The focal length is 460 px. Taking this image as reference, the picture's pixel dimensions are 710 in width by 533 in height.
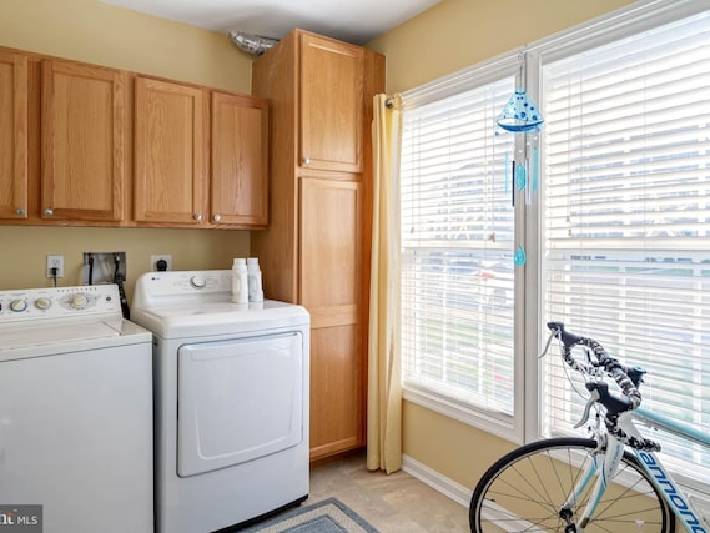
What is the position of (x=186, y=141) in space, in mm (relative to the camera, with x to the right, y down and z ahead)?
(-892, -660, 2439)

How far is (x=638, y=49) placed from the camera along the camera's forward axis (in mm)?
1667

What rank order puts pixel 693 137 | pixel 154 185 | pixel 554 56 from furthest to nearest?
pixel 154 185
pixel 554 56
pixel 693 137

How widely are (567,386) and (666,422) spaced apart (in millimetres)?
520

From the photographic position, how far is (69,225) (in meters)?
2.20

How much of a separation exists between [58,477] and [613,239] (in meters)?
2.27

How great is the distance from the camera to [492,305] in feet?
7.21

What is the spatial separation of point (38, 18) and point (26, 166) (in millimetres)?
872

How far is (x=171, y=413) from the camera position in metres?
1.95

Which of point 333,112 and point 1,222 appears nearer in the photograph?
point 1,222

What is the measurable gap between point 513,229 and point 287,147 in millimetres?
1294

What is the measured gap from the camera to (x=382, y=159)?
2.63 m

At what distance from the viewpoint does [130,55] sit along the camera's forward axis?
8.42ft

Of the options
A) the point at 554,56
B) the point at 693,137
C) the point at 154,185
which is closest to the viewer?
the point at 693,137

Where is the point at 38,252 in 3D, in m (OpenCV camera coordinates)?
(-1.62, -0.07, 2.36)

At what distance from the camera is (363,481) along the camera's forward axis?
2.57 metres

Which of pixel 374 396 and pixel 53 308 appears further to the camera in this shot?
pixel 374 396

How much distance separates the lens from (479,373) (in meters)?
2.27

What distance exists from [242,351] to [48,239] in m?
1.23

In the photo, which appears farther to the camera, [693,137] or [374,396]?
[374,396]

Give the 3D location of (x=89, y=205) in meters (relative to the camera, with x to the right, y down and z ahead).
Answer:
(-1.26, -0.29, 2.19)

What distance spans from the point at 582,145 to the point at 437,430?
160cm

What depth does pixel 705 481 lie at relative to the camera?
1510 millimetres
